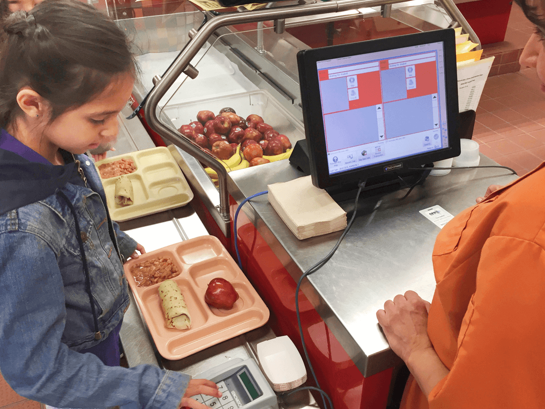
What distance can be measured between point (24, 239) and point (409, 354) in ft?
2.59

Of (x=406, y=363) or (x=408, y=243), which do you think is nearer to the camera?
(x=406, y=363)

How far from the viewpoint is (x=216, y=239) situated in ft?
5.36

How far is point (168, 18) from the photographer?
2057 mm

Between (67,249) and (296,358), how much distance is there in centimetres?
66

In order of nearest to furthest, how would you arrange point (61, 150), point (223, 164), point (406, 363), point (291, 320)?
point (406, 363) → point (61, 150) → point (291, 320) → point (223, 164)

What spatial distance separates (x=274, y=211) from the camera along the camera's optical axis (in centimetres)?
130

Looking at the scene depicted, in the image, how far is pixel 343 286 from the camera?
1.07m

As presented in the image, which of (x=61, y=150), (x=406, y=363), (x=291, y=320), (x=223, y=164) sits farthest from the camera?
(x=223, y=164)

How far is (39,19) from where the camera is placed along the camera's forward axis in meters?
0.87

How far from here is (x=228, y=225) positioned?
1598mm

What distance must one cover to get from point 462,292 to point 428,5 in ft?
5.00

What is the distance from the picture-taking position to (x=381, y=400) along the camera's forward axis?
3.57ft

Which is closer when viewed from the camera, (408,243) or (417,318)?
(417,318)

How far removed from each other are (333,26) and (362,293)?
1413 millimetres

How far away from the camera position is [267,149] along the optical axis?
75.7 inches

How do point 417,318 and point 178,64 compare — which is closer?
point 417,318

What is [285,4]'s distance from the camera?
1.43 metres

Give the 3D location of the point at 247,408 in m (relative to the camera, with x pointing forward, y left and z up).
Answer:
(1.10, 0.06, -0.51)

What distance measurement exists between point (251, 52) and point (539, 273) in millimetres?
1838

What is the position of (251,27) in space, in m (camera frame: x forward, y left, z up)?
(2.04, 0.10, 0.82)

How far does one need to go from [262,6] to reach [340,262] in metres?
0.89

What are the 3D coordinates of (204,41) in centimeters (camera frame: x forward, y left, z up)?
(125, 19, 46)
